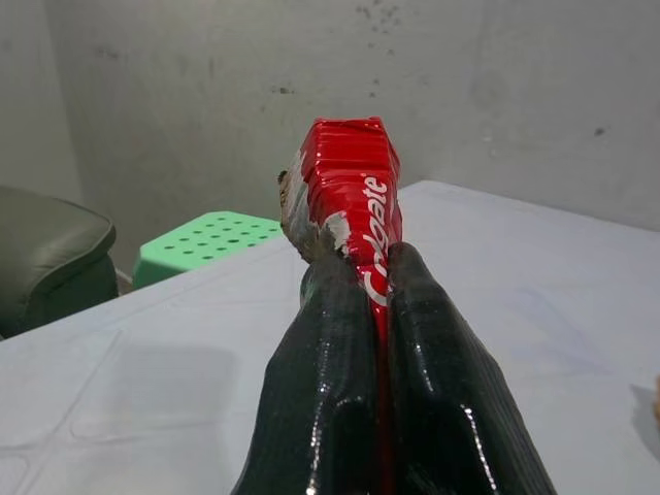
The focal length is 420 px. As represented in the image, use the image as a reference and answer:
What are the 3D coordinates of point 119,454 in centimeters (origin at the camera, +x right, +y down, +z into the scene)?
(-9.3, 9.4, 18.6)

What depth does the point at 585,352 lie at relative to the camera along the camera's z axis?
0.293 meters

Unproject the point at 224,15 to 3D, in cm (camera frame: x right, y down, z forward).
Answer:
(-22.4, -48.8, 89.2)

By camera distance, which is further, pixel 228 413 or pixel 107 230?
pixel 107 230

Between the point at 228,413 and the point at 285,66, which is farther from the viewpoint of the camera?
the point at 285,66

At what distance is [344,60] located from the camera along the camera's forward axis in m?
0.810

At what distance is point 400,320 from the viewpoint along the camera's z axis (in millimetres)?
69

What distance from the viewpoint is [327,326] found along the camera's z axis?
0.216 ft

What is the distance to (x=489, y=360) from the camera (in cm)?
6.5

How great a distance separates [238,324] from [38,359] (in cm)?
11.4

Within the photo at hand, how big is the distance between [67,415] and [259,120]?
795 mm

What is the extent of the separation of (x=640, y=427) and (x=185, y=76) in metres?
1.056

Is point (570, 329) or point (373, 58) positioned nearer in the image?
point (570, 329)

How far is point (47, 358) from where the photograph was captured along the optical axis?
9.42 inches

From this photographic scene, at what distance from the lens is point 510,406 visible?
60 mm

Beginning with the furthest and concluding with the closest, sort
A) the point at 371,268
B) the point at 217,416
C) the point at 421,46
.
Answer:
1. the point at 421,46
2. the point at 217,416
3. the point at 371,268

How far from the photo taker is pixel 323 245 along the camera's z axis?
0.106m

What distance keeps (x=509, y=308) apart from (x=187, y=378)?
0.824 ft

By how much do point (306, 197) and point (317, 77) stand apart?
30.81 inches

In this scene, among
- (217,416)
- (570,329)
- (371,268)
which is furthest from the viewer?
(570,329)

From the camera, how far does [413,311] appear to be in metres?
0.069

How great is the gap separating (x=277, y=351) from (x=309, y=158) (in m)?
0.073

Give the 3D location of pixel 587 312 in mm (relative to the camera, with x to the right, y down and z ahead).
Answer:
(213, 57, 344)
